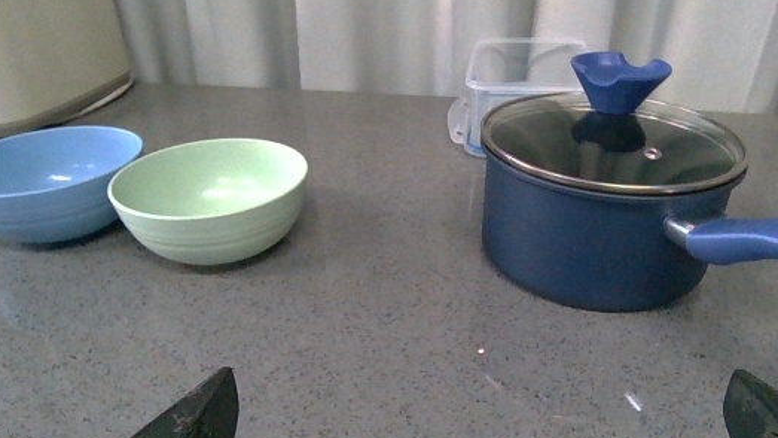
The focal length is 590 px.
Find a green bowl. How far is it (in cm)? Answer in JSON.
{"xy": [204, 200], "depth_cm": 47.6}
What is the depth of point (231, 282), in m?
0.406
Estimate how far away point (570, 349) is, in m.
0.349
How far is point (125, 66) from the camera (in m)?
0.797
